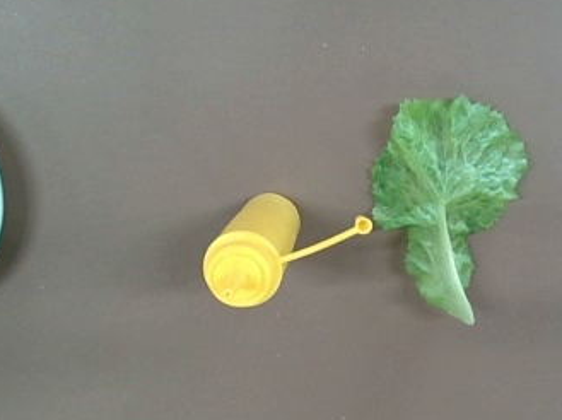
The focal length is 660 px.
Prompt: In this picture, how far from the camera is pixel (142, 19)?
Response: 513 mm

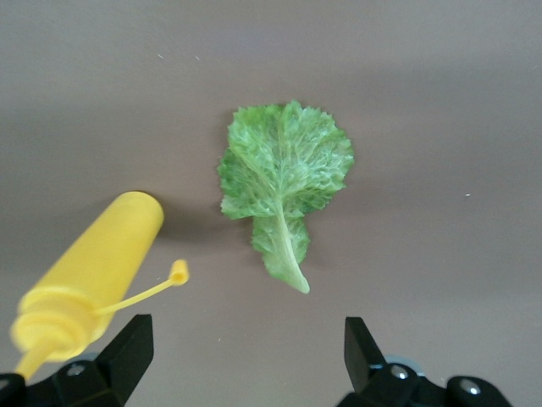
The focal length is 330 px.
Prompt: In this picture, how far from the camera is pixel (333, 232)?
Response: 330 mm

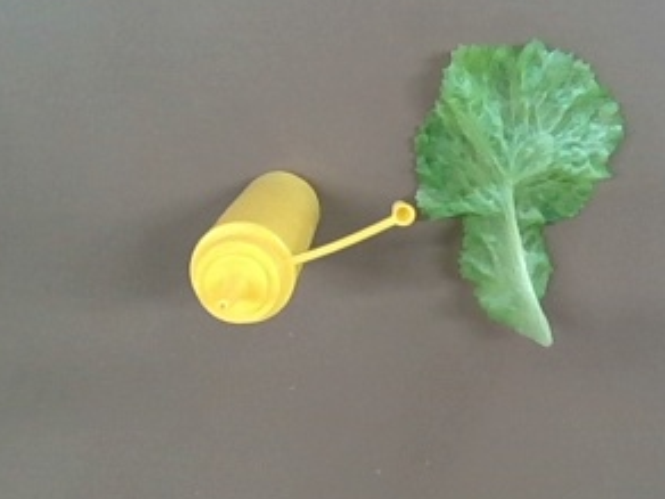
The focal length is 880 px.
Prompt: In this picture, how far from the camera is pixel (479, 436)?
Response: 561 mm

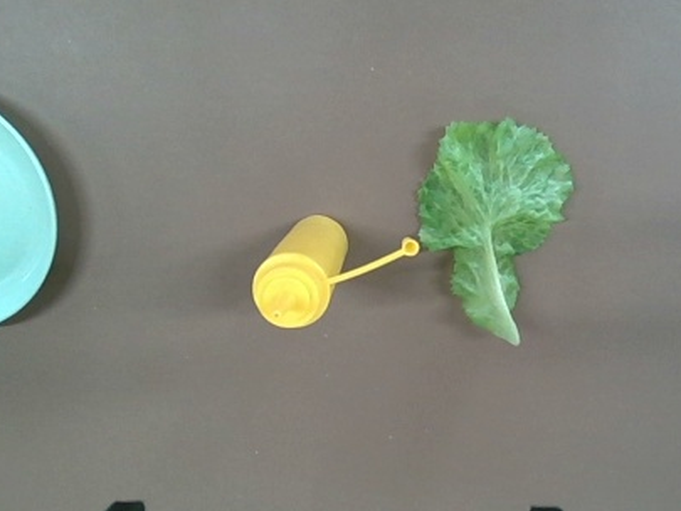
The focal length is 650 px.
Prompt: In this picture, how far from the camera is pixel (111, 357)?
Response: 570 mm

